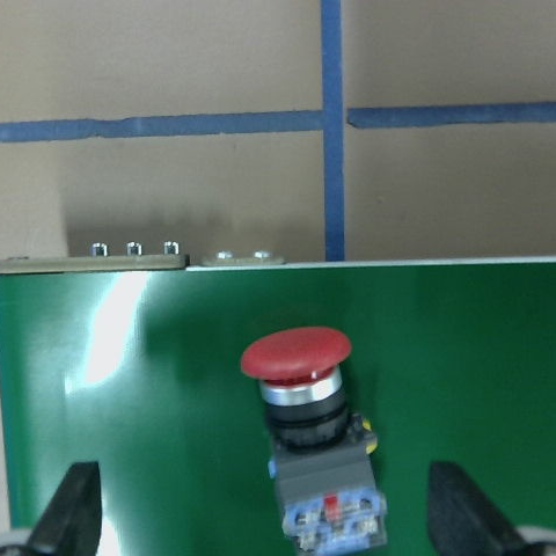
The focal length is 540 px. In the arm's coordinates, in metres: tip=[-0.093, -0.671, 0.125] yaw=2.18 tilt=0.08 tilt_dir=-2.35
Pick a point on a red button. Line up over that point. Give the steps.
Red button: pixel (295, 356)
Going straight down, the gripper lands at: (262, 419)
Error right in the image ≈ 0.013 m
Error up in the image ≈ 0.027 m
Image right, in the arm's axes = (cos(yaw), sin(yaw)) = (cos(2.18), sin(2.18)) = (-0.572, 0.820)
Image up, in the arm's axes = (-sin(yaw), cos(yaw)) = (-0.820, -0.572)
Move = error right × image right + error up × image up = 0.013 × (-0.572, 0.820) + 0.027 × (-0.820, -0.572) = (-0.030, -0.005) m
New position = tip + move = (-0.093, -0.671) + (-0.030, -0.005) = (-0.123, -0.676) m
Length of the move = √((-0.030)² + (-0.005)²) = 0.030 m
Lined up before moving (within 0.02 m)? 0.030 ≥ 0.02, so no
